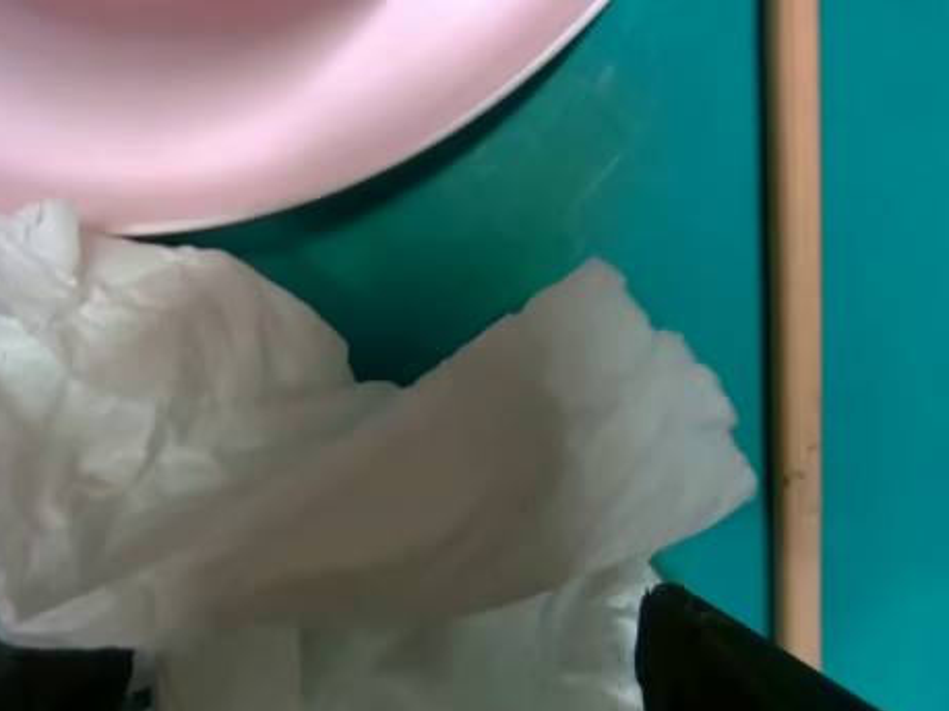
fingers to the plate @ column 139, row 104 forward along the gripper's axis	4.4 centimetres
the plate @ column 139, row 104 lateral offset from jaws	left by 3.9 centimetres
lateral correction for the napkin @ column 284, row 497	left by 1.0 centimetres
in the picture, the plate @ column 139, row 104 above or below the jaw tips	above
